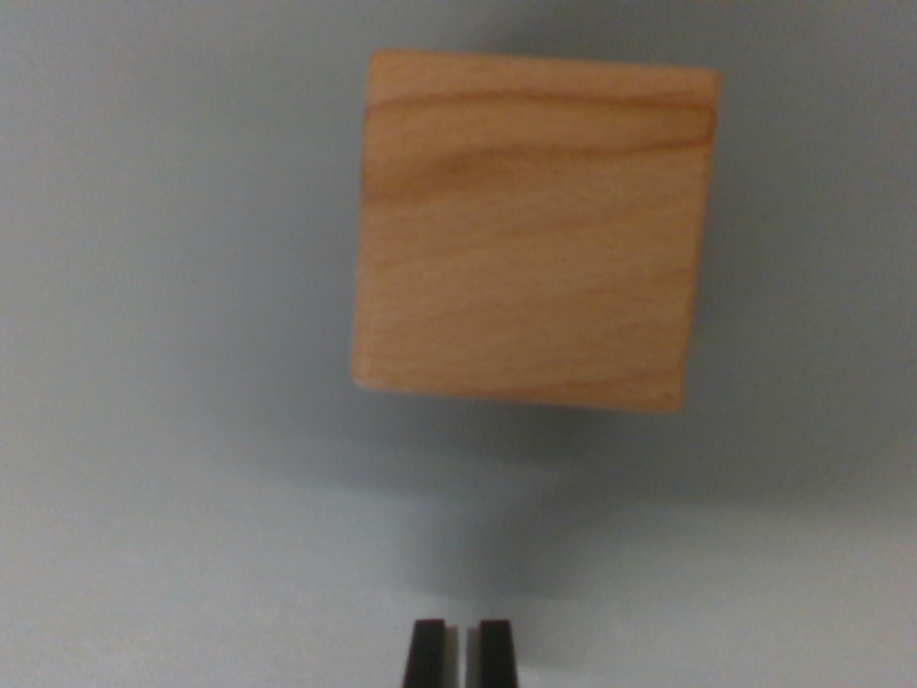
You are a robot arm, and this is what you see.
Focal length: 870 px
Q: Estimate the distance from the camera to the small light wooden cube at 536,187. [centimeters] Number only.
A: 11.2
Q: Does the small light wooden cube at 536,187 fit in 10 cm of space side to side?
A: Yep.
